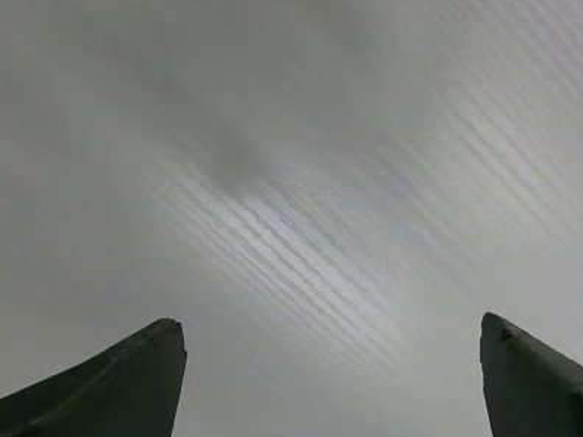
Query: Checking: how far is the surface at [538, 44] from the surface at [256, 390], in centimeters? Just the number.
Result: 15.6
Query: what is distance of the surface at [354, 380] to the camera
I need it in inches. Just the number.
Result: 8.6
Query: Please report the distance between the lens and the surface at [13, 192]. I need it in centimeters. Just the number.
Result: 19.3
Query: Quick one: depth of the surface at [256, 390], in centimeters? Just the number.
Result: 22.2
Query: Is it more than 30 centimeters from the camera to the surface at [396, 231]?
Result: no
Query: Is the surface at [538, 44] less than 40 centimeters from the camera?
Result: yes
